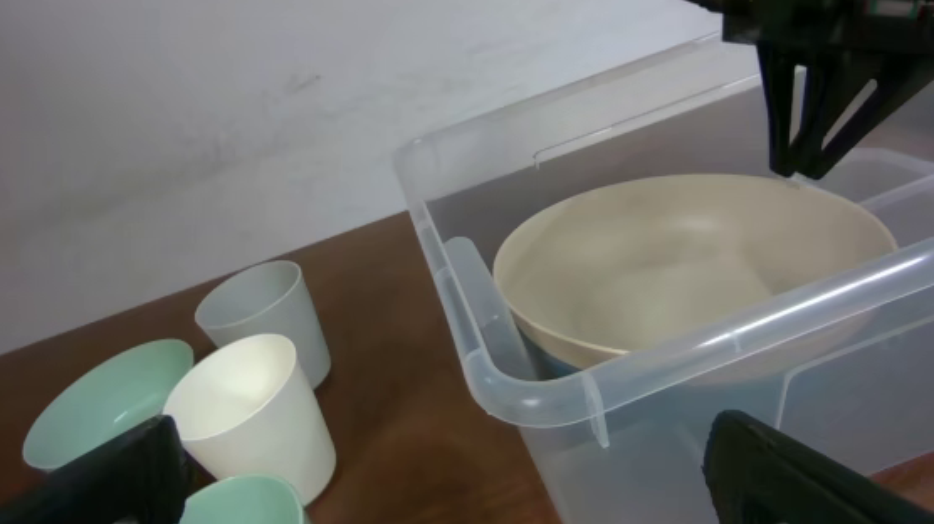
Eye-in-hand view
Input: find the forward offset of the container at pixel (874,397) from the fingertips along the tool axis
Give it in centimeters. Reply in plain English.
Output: 8.6 cm in the pointing direction.
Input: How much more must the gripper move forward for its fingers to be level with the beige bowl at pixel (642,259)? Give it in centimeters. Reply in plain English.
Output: Around 26.0 cm to go.
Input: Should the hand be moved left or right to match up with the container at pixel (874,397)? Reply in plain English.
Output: The answer is right.
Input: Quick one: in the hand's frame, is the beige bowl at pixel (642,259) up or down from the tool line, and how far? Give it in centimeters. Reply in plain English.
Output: Move the gripper 9.7 cm down.
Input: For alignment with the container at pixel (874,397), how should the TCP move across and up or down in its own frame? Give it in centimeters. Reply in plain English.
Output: It's 15.8 cm right and 6.6 cm down.
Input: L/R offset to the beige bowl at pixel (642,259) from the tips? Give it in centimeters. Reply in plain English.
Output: Approximately 13.0 cm right.
